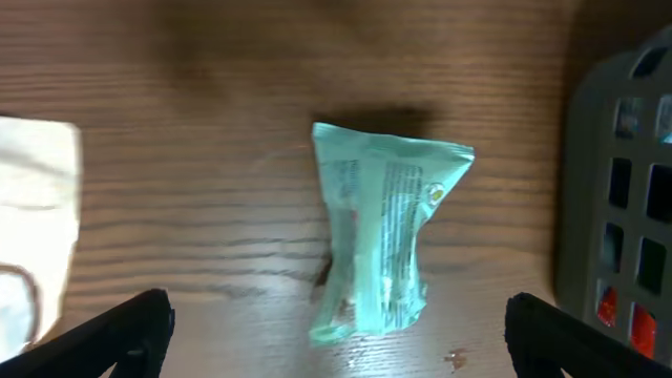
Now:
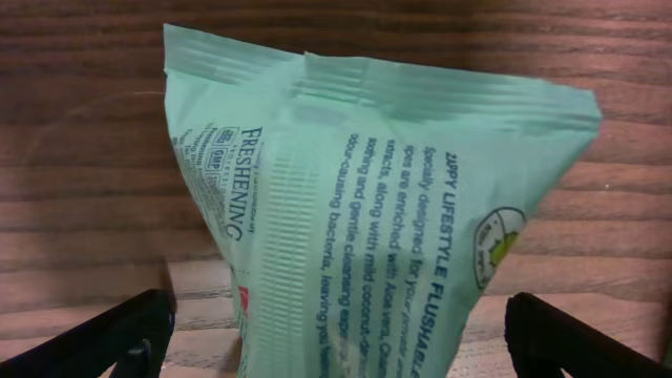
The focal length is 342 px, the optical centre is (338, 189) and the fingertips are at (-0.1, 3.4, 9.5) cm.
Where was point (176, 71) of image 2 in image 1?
[319, 140]
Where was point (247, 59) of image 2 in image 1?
[347, 135]
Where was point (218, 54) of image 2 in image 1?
[334, 132]
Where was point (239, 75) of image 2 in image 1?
[344, 141]
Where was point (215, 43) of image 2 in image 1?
[332, 128]
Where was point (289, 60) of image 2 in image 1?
[363, 135]
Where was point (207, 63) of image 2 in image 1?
[331, 137]
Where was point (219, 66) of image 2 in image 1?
[336, 138]
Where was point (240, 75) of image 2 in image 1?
[345, 141]
